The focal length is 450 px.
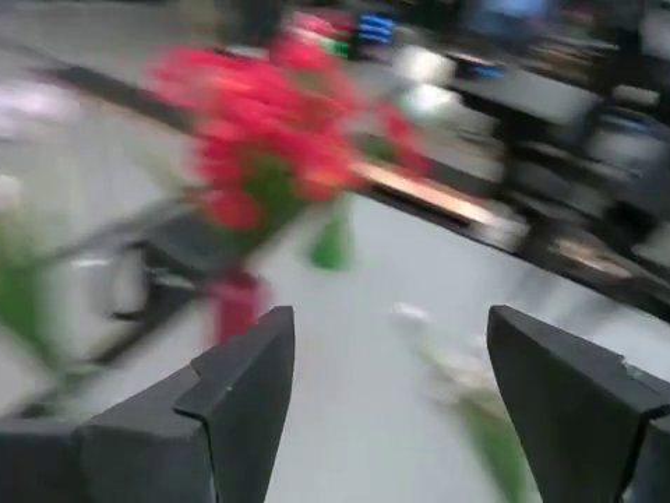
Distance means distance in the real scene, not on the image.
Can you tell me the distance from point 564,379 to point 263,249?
394 millimetres

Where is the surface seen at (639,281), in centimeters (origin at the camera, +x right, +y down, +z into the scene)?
(24.5, 2.4, 35.2)

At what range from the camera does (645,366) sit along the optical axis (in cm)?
63.3

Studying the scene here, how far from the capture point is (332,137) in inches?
13.81

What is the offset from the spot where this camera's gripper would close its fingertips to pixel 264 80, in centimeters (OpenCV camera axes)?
(-6.6, -14.8, 23.1)

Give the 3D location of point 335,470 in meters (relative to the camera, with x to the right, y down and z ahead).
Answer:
(0.001, 0.207, 0.425)

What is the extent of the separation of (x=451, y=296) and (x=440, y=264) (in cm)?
8.1

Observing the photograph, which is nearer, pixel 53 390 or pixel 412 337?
pixel 53 390

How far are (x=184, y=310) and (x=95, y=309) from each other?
98mm

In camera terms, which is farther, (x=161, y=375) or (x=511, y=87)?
(x=511, y=87)

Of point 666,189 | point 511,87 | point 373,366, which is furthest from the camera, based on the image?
point 511,87

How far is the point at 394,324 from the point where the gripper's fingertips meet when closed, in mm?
508

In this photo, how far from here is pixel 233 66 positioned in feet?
1.116

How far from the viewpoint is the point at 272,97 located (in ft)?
1.106

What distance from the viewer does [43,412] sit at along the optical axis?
408 millimetres

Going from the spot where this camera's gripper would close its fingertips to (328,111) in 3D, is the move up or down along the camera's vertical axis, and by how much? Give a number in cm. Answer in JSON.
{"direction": "up", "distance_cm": 13.0}

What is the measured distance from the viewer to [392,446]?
45.8 cm

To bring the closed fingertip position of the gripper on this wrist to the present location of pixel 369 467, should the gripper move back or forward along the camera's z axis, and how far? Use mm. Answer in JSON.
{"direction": "forward", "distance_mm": 325}

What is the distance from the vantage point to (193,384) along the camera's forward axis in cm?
6.8

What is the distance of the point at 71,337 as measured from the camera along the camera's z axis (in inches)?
19.46

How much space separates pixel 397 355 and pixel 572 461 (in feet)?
1.646

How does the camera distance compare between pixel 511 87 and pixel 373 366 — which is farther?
pixel 511 87

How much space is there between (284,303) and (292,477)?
23.5 cm

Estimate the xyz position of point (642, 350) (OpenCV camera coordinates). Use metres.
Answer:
(0.467, 0.149, 0.662)

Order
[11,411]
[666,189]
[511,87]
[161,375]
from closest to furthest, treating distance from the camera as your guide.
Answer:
[666,189]
[11,411]
[161,375]
[511,87]

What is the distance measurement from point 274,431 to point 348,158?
0.962 ft

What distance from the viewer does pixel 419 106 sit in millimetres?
474
